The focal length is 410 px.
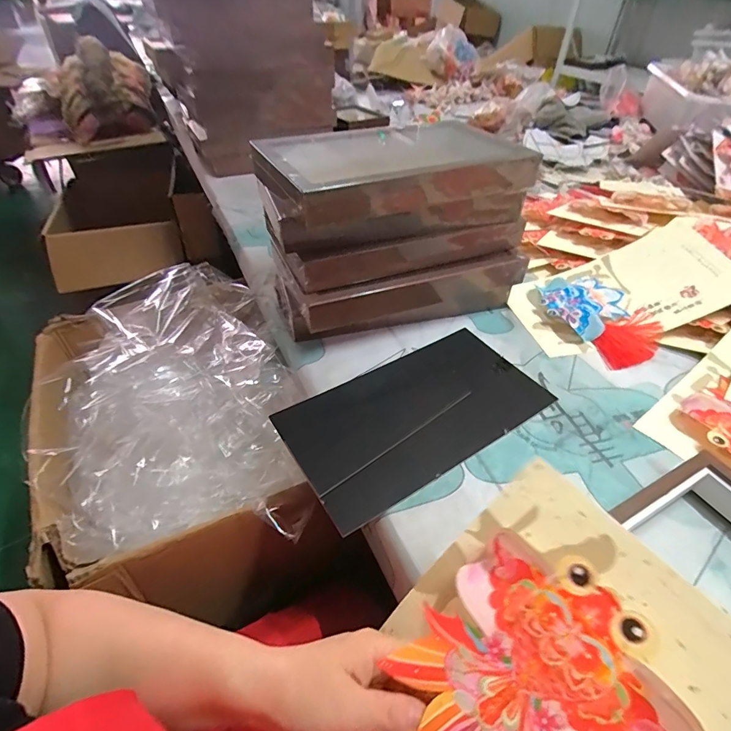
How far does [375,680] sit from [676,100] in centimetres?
173.0

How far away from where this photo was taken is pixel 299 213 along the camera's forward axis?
1.561 feet

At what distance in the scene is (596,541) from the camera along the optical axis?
255mm

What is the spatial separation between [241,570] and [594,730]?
0.426m

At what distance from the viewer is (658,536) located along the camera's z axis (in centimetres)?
39.7

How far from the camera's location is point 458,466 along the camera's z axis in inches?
17.67

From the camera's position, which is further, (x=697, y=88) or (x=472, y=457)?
(x=697, y=88)

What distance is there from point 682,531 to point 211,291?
81.4 centimetres

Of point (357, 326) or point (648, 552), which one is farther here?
point (357, 326)

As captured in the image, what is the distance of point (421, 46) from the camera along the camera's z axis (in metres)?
2.328

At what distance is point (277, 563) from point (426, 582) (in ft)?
1.024

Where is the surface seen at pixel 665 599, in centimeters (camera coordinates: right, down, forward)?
(16.7, 13.0, 22.8)

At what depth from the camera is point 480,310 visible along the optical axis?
2.180 ft

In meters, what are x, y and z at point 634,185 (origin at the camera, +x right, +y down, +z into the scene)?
(0.674, -0.450, 1.016)

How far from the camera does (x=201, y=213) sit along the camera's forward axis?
4.038 feet

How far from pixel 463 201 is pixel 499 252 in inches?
4.64

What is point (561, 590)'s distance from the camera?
0.782 feet

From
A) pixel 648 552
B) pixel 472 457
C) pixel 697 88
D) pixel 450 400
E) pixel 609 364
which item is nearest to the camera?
pixel 648 552

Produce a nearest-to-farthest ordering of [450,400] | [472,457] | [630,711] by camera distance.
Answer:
[630,711] < [472,457] < [450,400]

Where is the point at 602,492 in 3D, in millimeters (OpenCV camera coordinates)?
(250, 134, 432)

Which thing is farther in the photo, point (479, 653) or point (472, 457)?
point (472, 457)

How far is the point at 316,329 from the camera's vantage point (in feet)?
1.813

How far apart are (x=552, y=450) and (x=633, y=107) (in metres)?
1.634
